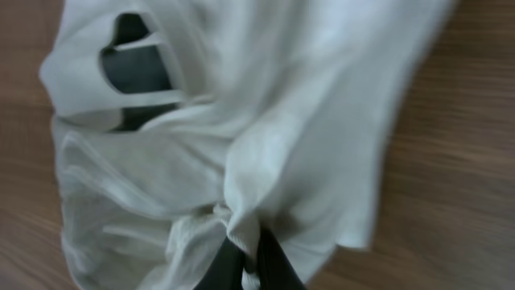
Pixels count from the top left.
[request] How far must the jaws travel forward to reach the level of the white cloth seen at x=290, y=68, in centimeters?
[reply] Estimated 6.8 cm.
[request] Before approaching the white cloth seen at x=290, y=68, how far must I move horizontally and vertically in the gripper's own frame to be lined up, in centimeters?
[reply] Shift 1.8 cm right and 5.0 cm up.
